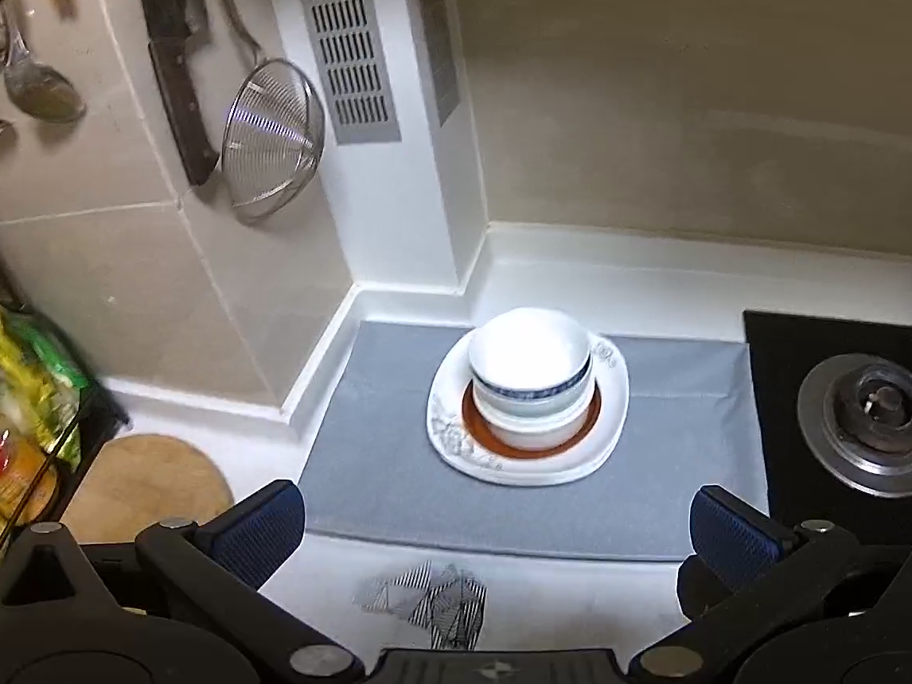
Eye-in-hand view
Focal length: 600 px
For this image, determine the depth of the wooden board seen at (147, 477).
64 centimetres
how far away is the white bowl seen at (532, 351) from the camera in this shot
60 centimetres
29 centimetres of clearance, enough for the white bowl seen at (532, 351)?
yes
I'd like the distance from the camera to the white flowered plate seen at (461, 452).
62 centimetres
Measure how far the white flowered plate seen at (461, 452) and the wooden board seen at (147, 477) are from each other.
40 centimetres
